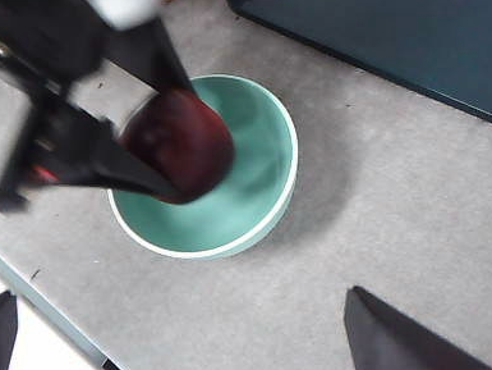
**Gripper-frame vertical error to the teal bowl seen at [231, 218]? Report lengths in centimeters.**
down: 9.0 centimeters

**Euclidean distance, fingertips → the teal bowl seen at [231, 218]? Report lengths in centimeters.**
24.6 centimeters

